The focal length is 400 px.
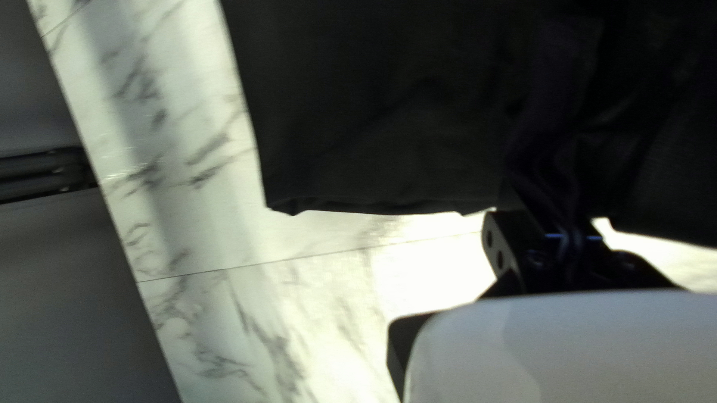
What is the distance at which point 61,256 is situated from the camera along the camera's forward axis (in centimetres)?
46.9

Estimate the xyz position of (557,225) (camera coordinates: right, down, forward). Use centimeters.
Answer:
(5.9, 0.4, 12.0)

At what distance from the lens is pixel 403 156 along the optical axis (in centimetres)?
28.2

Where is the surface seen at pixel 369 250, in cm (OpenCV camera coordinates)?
(0.8, 3.4, 34.8)

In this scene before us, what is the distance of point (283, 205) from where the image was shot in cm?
35.6

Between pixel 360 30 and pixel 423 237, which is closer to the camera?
pixel 360 30

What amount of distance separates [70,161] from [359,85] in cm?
40.0

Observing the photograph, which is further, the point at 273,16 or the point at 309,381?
the point at 309,381

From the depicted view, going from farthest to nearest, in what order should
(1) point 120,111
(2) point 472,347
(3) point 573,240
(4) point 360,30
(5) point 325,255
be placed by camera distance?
(1) point 120,111 → (5) point 325,255 → (4) point 360,30 → (3) point 573,240 → (2) point 472,347

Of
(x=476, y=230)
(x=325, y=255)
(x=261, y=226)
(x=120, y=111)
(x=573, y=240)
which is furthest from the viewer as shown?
(x=120, y=111)

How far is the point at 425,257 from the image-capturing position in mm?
326

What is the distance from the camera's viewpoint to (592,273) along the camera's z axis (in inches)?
4.39

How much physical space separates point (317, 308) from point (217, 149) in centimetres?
18.3

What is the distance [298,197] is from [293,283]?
101mm

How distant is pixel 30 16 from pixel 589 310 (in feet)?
2.141

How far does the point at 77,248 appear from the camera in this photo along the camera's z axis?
0.484 m

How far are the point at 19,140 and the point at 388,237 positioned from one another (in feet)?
1.413

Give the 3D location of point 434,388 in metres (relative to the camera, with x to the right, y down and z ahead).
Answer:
(0.012, 0.028, 0.065)

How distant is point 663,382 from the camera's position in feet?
0.201

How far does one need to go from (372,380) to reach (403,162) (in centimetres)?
22.0

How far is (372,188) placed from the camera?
11.90 inches

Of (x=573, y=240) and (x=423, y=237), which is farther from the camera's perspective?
(x=423, y=237)

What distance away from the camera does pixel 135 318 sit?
52.4 cm
